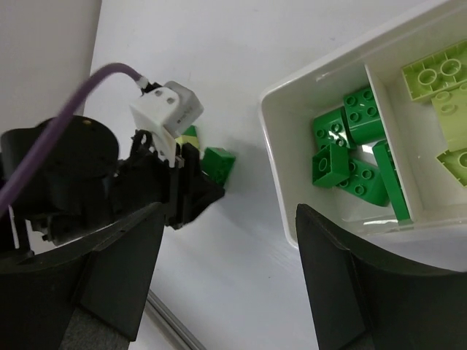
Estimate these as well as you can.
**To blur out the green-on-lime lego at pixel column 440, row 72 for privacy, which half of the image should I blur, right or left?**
right

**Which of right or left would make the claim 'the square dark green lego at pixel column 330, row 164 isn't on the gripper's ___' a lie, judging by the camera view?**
right

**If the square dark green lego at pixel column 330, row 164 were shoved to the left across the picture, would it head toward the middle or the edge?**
the middle

